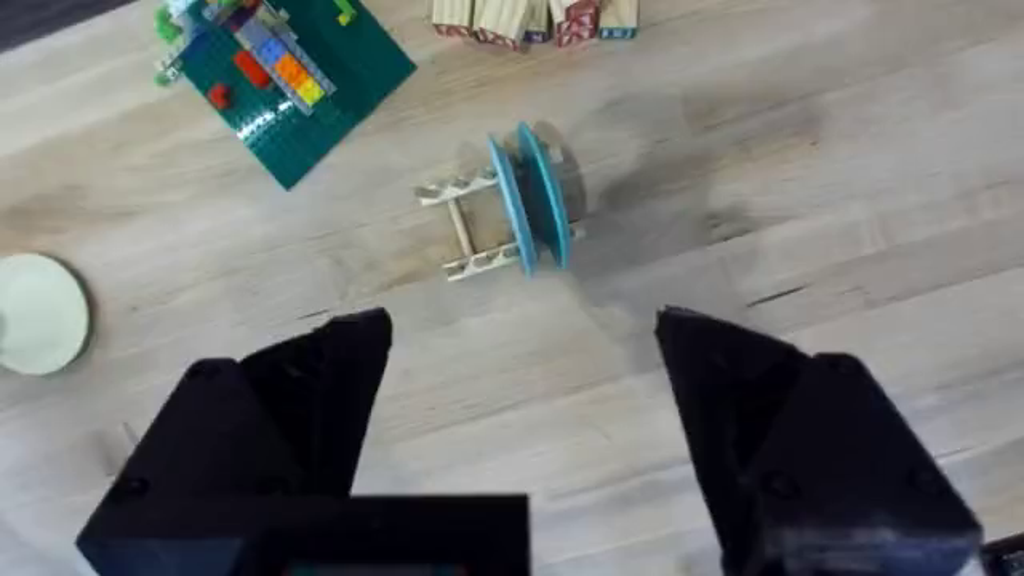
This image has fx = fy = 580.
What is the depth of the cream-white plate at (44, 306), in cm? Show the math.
Real span ≈ 11.1 cm
Edge pixels: (44, 256), (44, 373)
Span in the image = 373 − 256 = 117 px
Depth = focal length × real span / span in the image = 580 × 11.1 / 117 = 55.0 cm
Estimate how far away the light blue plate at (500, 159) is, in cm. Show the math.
Real span ≈ 9.3 cm
Edge pixels: (495, 143), (532, 268)
Span in the image = √((532 − 495)² + (268 − 143)²) = 130 px
Depth = focal length × real span / span in the image = 580 × 9.3 / 130 = 41.5 cm
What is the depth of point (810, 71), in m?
0.476
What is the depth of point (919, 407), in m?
0.492
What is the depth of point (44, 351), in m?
0.555
